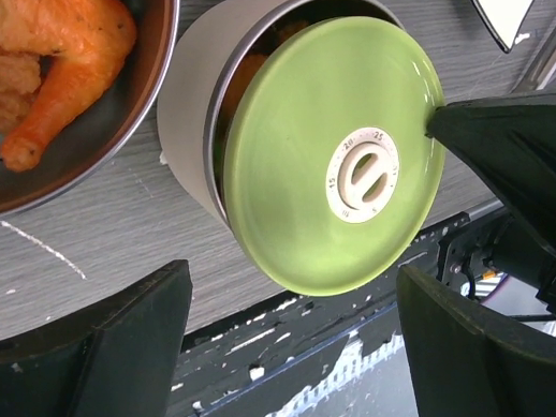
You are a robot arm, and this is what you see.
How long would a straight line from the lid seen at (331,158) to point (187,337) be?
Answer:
16 centimeters.
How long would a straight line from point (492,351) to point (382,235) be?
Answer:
12 centimeters.
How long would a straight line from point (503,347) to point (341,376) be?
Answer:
33 centimeters.
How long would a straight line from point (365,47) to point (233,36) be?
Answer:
5 centimeters.
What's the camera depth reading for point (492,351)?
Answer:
8 centimeters.
